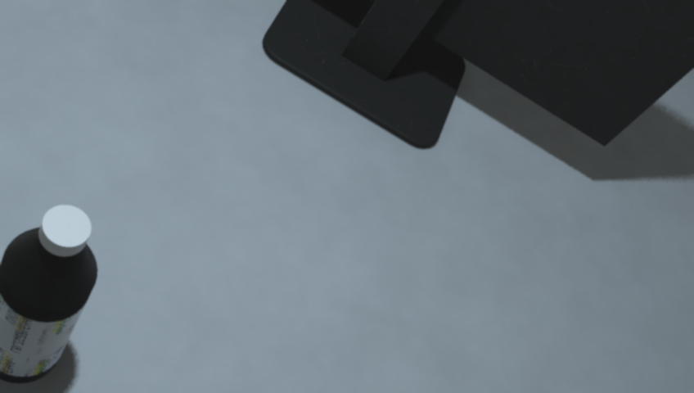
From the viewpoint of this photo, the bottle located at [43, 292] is 61 centimeters away.
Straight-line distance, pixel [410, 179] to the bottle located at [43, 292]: 48 centimeters.
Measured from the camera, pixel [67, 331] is 67 centimeters away.
